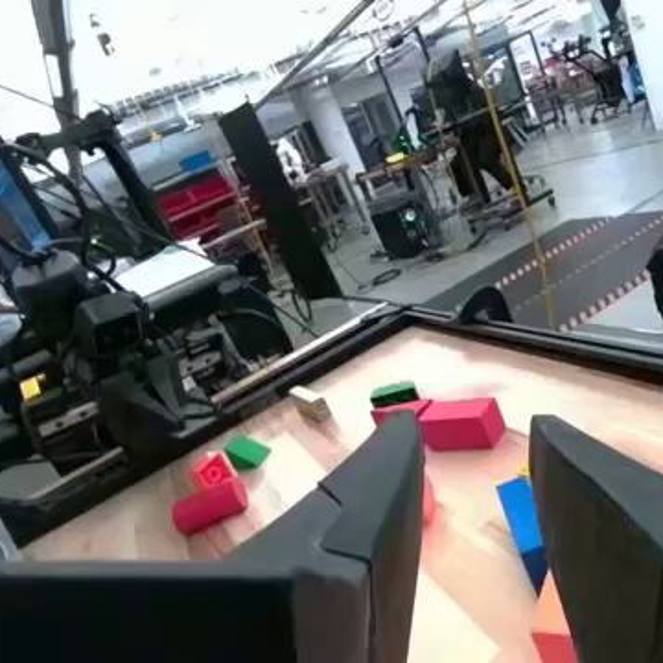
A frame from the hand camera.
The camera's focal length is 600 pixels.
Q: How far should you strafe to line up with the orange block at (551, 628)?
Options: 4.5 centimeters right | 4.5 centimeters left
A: 4.5 centimeters right
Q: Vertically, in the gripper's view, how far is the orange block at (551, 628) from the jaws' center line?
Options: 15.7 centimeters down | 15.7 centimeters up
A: 15.7 centimeters down
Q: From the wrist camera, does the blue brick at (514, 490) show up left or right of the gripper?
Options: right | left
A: right
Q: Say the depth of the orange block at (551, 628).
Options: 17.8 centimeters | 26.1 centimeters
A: 26.1 centimeters
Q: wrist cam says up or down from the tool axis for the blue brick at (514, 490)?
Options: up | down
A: down
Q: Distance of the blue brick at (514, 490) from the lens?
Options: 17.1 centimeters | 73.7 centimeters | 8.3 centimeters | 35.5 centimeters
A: 35.5 centimeters
